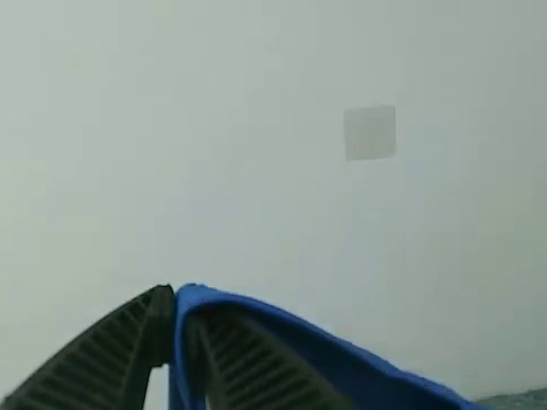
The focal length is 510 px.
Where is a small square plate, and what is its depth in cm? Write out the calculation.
Location: (371, 132)
Endpoints: (343, 132), (395, 132)
Apparent span = 395 - 343 = 52 px
Real span ≈ 5.8 cm
Distance = focal length · real span / apparent span = 510 · 5.8 / 52 = 56.9 cm
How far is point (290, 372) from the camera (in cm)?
9.9
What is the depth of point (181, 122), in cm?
54.3
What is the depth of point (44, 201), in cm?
54.6
